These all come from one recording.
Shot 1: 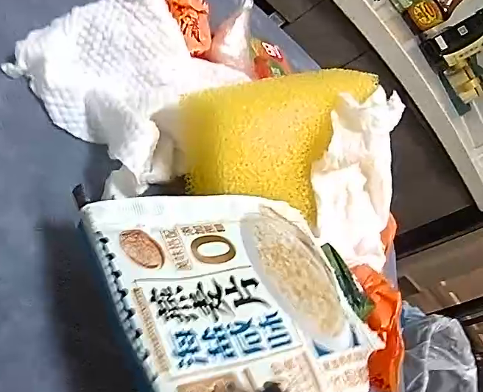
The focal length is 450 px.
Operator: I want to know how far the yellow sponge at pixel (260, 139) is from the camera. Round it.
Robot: 19 cm
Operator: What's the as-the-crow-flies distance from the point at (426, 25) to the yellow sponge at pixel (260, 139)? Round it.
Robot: 106 cm
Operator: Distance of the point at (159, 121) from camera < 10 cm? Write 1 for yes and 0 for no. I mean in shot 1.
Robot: 0
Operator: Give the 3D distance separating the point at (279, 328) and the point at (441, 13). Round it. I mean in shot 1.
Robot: 112 cm
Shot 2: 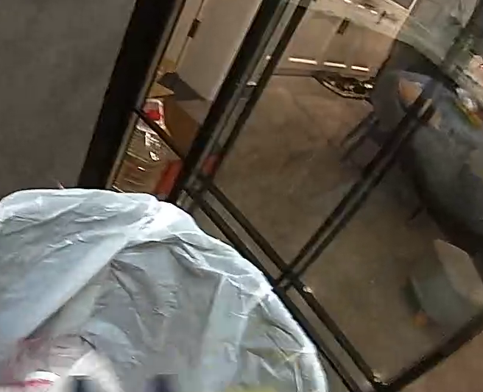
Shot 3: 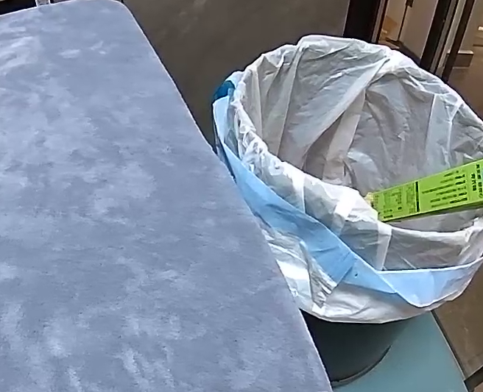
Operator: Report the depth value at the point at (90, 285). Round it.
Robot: 23 cm
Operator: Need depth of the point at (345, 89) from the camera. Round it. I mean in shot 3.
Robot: 46 cm
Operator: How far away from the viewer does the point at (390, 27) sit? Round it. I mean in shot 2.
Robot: 57 cm
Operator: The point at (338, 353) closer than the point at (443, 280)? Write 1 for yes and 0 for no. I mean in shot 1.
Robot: 1
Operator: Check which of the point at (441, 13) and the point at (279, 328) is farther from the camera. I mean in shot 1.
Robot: The point at (441, 13)
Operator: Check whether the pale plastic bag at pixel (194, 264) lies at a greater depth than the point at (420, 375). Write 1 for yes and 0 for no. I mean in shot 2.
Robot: 0
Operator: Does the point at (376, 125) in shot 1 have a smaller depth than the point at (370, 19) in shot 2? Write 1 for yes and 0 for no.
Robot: 1
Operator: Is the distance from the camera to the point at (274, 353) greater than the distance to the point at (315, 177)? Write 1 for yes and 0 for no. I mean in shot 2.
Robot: 0
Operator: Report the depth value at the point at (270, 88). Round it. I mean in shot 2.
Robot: 72 cm
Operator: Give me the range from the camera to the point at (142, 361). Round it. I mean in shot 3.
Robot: 20 cm
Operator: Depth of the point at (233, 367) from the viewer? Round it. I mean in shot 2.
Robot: 30 cm
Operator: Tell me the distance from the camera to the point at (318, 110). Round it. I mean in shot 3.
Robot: 48 cm
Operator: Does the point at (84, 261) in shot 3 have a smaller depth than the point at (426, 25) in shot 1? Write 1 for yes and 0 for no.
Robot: 1
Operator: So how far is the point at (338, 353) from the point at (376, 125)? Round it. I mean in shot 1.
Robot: 11 cm
